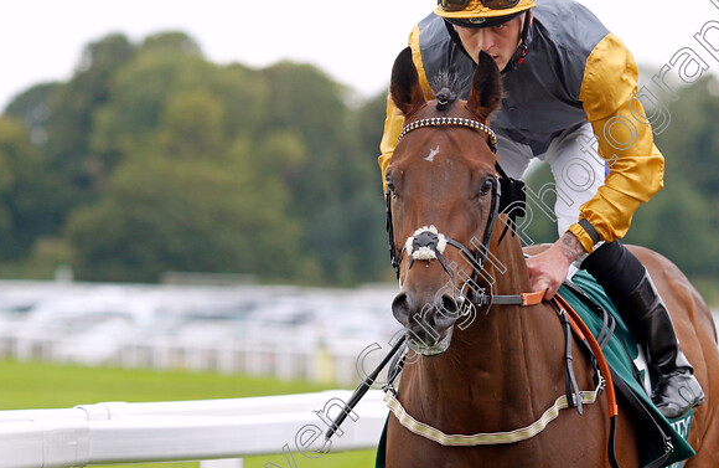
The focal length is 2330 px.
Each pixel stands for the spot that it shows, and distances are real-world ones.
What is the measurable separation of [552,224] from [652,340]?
6.49ft

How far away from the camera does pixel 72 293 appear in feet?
224

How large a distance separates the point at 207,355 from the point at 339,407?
3454cm

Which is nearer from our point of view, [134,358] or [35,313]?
[134,358]

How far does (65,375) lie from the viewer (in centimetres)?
3640

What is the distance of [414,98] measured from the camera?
18.0 feet

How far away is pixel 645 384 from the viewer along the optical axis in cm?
668

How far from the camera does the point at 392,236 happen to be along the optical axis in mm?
5265

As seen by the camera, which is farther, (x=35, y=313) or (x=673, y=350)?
(x=35, y=313)

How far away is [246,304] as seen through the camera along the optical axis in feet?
196

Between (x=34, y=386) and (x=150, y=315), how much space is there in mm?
21554

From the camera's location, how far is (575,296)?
6.57 meters

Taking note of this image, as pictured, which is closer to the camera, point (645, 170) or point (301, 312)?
point (645, 170)

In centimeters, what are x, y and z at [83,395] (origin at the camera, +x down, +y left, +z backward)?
(200, 343, -2894)

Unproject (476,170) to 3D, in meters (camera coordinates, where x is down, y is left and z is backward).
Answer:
(-0.14, -0.25, -5.05)

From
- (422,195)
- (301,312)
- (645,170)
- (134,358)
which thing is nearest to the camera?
(422,195)

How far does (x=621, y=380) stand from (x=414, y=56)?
3.46 ft

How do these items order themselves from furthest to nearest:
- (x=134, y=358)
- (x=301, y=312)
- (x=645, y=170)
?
(x=301, y=312), (x=134, y=358), (x=645, y=170)

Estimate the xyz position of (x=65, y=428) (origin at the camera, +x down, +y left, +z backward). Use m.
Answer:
(0.43, 0.66, -5.18)

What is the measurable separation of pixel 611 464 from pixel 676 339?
3.80ft

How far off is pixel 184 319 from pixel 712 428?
1780 inches

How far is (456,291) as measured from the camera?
472cm

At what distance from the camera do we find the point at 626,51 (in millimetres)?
6352
